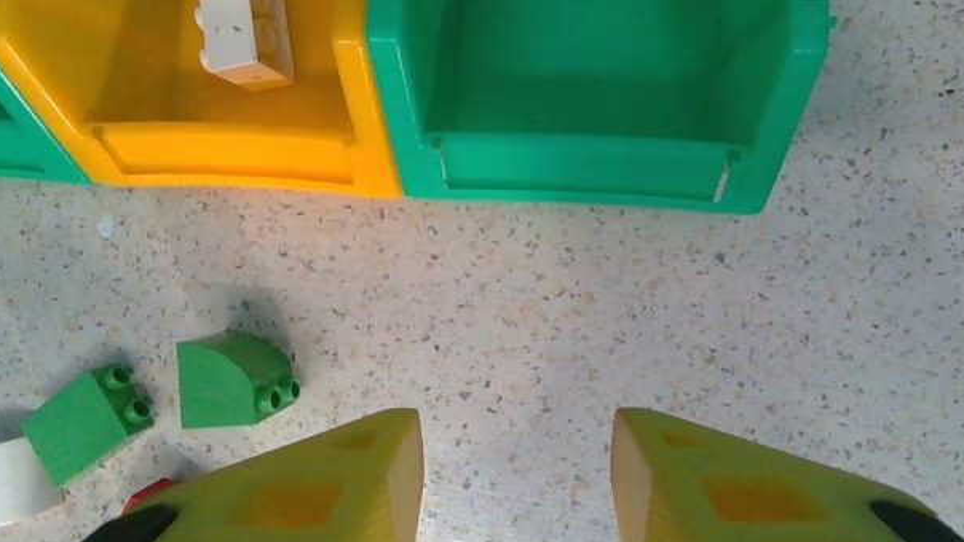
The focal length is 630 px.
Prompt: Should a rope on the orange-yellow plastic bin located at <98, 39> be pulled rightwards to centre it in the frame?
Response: Yes

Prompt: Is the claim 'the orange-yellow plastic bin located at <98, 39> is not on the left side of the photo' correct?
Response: No

